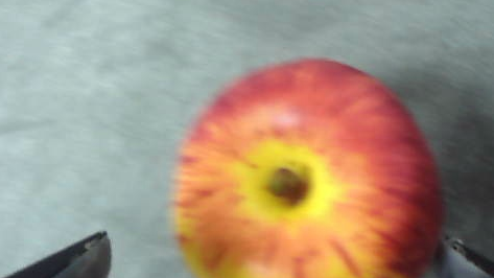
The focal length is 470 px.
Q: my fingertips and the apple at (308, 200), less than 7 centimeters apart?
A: yes
